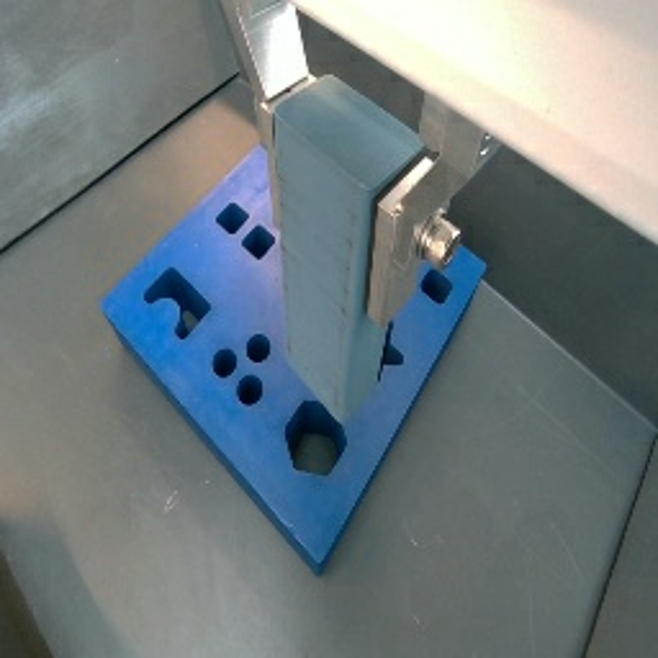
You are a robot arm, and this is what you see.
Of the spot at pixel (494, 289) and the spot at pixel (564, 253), the spot at pixel (564, 253) is higher.
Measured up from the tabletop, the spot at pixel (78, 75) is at 5.6 centimeters.
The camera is 31.8 centimeters above the tabletop.
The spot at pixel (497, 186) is 6.5 centimeters above the tabletop.
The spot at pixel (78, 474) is 0.0 centimeters above the tabletop.
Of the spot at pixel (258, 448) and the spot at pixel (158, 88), the spot at pixel (258, 448) is higher.
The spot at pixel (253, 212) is 5.0 centimeters above the tabletop.
